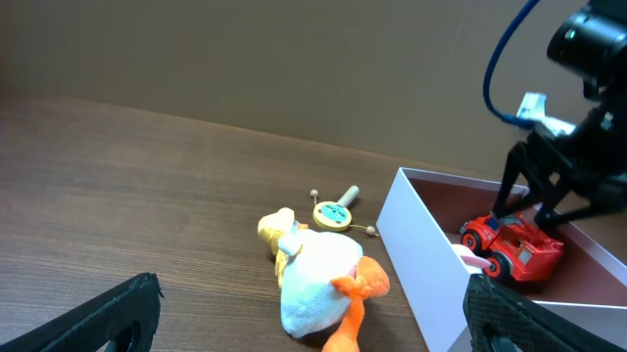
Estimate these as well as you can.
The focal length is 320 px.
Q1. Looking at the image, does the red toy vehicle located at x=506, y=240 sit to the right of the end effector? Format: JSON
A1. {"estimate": true}

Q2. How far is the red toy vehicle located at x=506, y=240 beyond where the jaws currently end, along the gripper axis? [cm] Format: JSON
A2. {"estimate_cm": 23.2}

